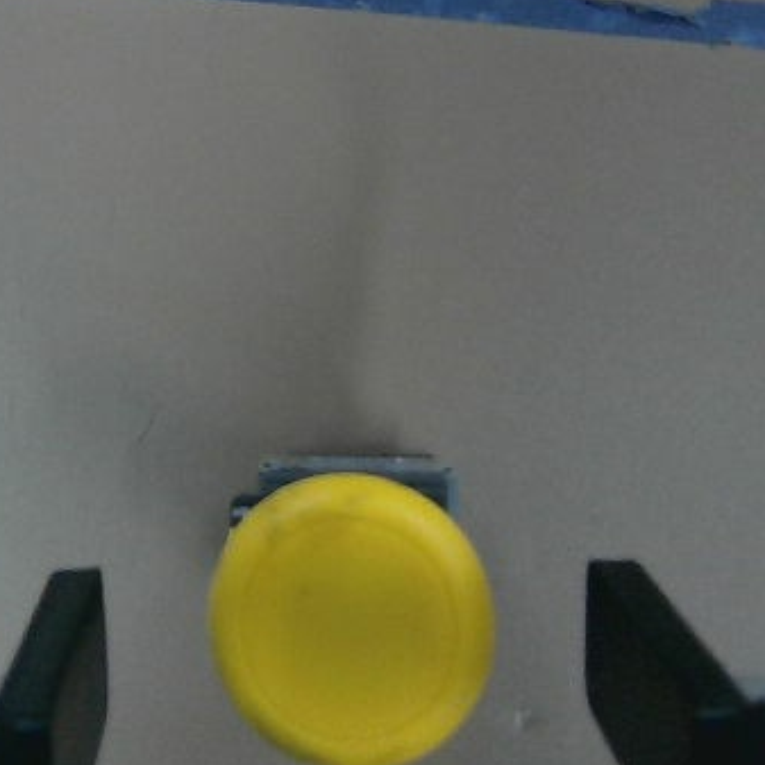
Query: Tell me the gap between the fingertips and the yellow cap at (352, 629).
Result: 0.023m
